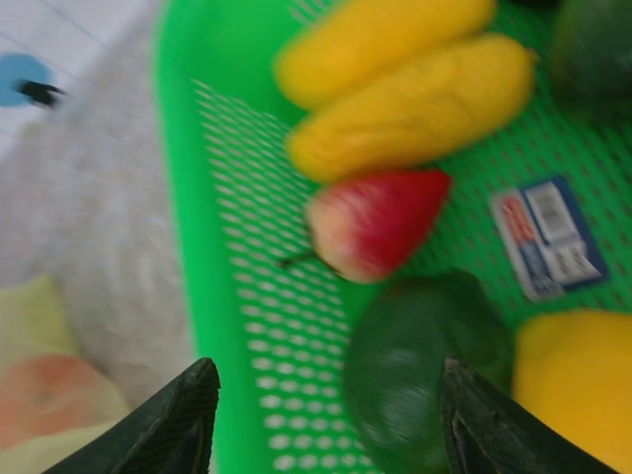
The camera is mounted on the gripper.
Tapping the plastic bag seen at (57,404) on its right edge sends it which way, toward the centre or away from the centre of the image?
away from the centre

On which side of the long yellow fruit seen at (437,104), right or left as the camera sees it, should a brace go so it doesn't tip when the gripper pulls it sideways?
left

